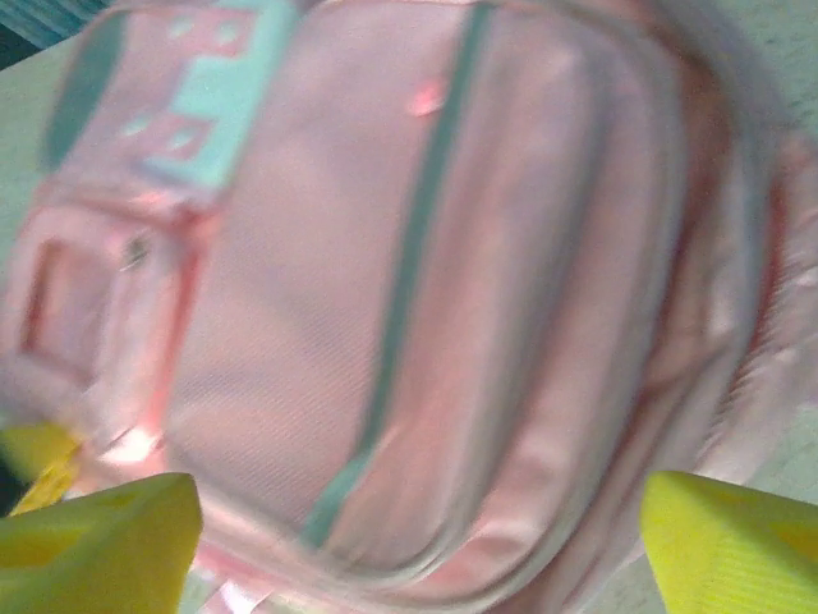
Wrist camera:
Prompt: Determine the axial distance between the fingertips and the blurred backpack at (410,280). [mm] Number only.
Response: 97

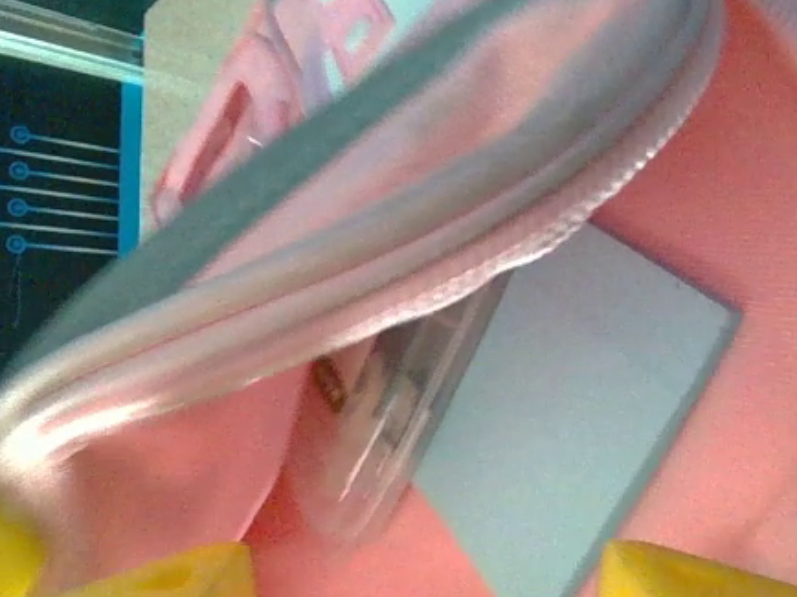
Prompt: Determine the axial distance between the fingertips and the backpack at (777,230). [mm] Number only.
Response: 53

